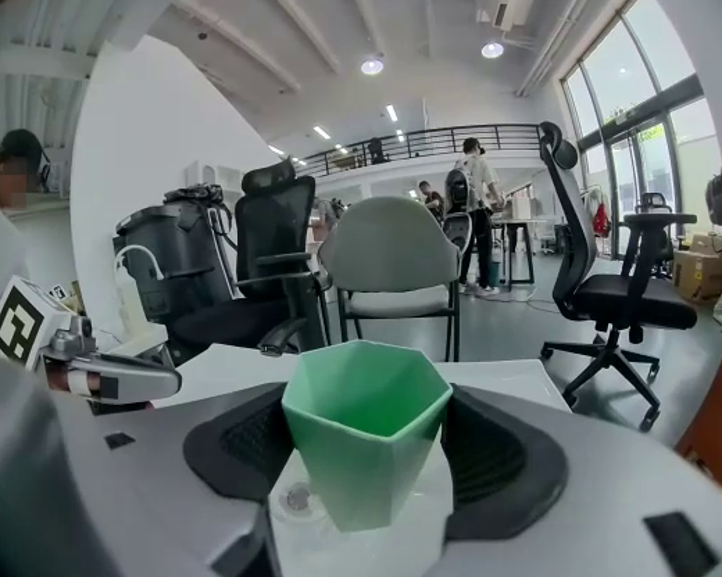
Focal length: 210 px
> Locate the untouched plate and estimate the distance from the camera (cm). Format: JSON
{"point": null, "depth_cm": null}
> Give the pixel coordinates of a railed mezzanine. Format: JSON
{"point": [439, 140]}
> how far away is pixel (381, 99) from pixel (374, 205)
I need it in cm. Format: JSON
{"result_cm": 635}
